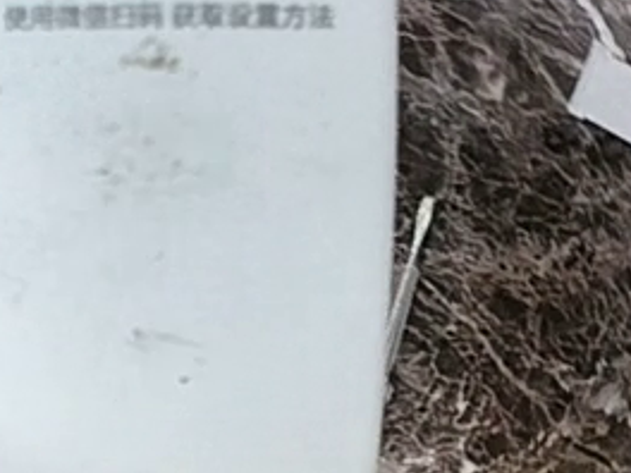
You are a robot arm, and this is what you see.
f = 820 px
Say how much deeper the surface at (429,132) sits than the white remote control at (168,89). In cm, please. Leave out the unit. 20.3
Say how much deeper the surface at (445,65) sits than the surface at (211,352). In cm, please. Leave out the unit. 19.9
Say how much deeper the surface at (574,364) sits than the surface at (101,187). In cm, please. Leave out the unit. 20.0
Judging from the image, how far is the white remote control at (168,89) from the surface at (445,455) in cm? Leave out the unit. 21.9
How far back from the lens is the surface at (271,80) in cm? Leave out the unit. 5.9
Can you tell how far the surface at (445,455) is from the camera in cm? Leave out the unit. 25.5
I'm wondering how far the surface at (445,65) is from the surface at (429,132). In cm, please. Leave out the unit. 2.3
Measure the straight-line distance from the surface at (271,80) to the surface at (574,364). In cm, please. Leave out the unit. 22.6
